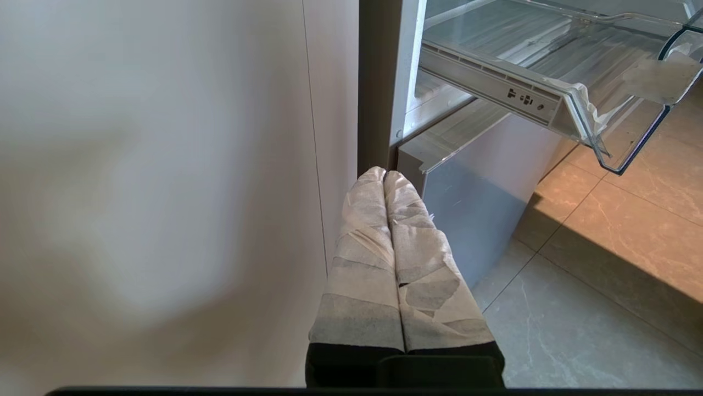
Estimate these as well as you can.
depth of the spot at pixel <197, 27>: 23.2 centimeters.
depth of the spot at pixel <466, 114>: 50.5 centimeters.
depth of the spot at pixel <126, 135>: 23.5 centimeters.
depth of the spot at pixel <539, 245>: 129.6 centimeters.
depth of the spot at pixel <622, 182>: 152.0 centimeters.
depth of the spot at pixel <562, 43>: 61.1 centimeters.
